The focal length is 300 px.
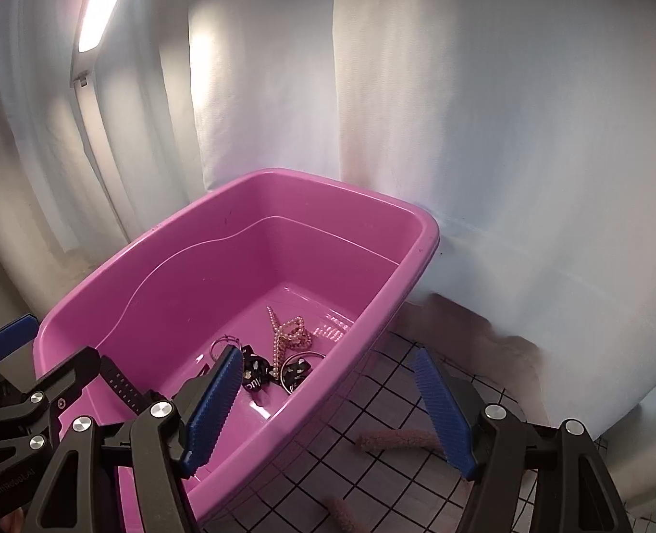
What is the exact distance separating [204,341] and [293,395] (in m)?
0.292

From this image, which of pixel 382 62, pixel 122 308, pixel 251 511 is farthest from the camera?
pixel 122 308

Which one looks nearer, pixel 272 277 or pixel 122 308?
pixel 122 308

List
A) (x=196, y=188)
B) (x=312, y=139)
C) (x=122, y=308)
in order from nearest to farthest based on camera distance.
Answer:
(x=122, y=308)
(x=312, y=139)
(x=196, y=188)

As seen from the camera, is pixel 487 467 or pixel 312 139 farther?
pixel 312 139

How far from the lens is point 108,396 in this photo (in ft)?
0.778

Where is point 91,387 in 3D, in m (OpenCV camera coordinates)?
(-0.244, 0.121, 0.213)

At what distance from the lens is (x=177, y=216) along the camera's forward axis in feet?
0.993

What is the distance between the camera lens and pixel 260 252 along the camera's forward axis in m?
0.413

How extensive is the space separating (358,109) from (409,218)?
114mm

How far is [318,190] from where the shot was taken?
331mm

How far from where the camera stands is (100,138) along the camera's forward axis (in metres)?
0.298

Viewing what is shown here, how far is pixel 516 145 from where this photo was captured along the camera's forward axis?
0.643 feet

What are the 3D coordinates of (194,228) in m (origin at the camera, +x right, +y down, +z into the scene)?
(-0.157, -0.046, 0.324)

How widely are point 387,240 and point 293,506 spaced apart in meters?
0.299

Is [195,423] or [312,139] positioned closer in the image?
[195,423]

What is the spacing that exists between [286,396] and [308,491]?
12.0 centimetres

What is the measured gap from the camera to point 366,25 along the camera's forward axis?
0.176 meters

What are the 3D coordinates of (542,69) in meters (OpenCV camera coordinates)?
(0.159, -0.150, 0.140)

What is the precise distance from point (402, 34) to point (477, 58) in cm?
5.9

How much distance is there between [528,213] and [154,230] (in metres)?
0.378

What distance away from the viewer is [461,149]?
218 millimetres

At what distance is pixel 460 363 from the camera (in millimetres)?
348
